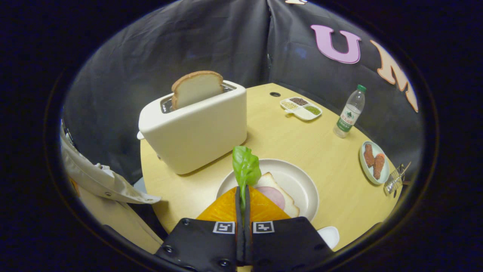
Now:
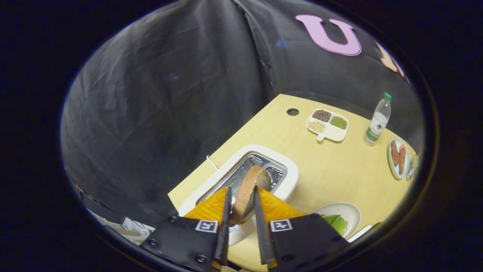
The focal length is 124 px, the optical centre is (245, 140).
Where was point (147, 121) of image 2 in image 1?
[156, 72]
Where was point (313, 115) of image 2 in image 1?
[290, 99]
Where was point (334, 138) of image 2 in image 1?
[302, 116]
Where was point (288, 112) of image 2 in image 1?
[271, 93]
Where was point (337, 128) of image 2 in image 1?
[308, 111]
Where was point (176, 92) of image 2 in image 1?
[188, 57]
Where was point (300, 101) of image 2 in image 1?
[285, 90]
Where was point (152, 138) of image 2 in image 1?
[152, 87]
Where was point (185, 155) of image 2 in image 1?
hidden
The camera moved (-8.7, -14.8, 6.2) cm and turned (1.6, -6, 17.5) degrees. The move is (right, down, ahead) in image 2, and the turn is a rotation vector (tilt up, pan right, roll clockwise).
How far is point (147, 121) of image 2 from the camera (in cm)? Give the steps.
Match in image 1: (156, 72)
Lens distortion: too large to triangulate
Depth ≈ 42.3 cm
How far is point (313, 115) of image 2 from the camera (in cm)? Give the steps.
Match in image 1: (290, 99)
Lens distortion: too large to triangulate
Depth ≈ 43.0 cm
